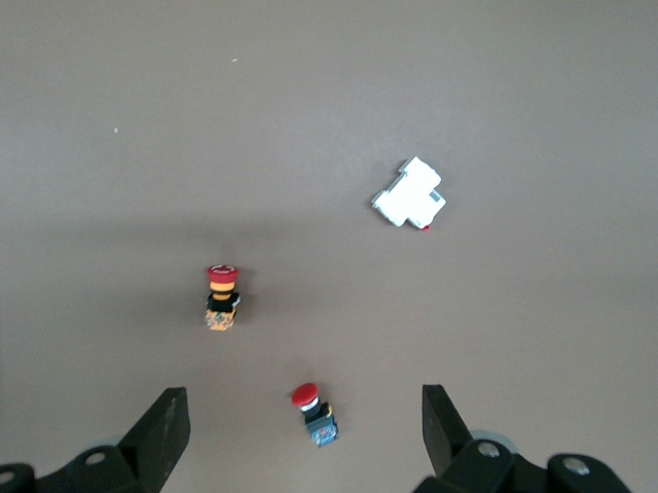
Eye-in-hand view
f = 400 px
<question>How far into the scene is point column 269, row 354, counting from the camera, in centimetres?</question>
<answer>53.6cm</answer>
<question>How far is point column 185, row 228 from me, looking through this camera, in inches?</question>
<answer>19.8in</answer>
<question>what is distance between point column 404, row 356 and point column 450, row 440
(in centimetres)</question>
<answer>44.8cm</answer>
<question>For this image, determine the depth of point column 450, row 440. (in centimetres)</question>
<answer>11.4cm</answer>
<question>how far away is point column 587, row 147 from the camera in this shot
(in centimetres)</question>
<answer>51.3cm</answer>
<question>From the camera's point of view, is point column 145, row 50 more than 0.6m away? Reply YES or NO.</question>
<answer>NO</answer>
